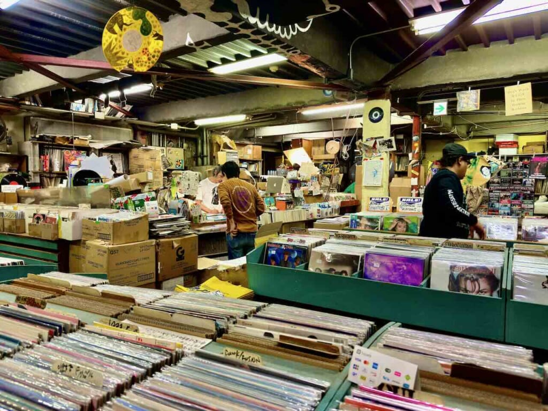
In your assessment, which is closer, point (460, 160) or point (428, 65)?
point (460, 160)

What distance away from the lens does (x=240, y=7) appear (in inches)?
112

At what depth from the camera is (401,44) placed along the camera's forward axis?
5020mm

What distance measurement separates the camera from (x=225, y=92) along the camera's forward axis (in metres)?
7.69

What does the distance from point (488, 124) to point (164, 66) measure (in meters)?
9.39

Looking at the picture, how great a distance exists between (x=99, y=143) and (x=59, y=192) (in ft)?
11.1

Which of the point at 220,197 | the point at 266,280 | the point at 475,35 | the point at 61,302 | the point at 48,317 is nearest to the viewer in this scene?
the point at 48,317

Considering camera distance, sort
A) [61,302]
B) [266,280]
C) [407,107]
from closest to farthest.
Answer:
[61,302]
[266,280]
[407,107]

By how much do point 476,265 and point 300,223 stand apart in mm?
4108

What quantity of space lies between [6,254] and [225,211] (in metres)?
2.30

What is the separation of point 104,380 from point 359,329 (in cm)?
74

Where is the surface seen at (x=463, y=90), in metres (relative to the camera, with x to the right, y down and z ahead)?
(3.13, -1.90, 6.00)

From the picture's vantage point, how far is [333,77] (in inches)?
193

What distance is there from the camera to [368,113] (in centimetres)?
550

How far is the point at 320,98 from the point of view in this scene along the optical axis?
6.66 metres

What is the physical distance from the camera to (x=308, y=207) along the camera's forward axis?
18.8ft

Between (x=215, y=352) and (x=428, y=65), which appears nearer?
(x=215, y=352)

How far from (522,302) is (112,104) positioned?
8.40 m

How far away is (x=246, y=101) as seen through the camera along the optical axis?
7.58 meters

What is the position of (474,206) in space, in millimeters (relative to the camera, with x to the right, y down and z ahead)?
(2815, 19, 5078)

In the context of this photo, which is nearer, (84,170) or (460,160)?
(460,160)

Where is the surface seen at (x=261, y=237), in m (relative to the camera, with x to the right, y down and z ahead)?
(-0.09, 0.22, 2.49)

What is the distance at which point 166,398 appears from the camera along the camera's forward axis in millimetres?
826
